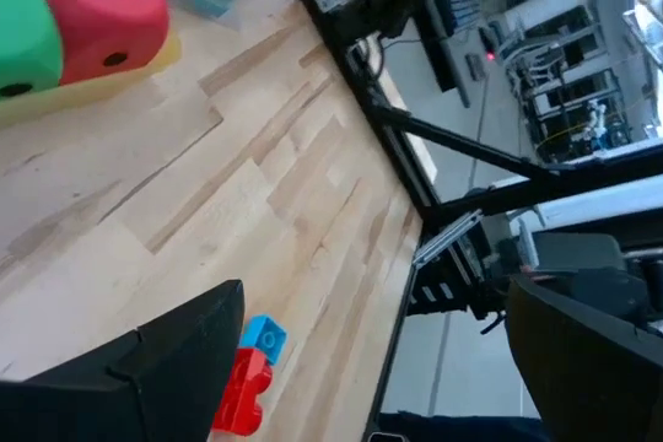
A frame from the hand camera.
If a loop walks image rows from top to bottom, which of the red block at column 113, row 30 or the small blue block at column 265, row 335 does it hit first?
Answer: the red block
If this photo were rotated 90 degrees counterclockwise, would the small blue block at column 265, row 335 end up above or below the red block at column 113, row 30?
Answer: above
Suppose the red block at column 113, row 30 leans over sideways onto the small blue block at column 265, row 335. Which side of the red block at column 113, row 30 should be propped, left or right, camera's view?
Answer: right
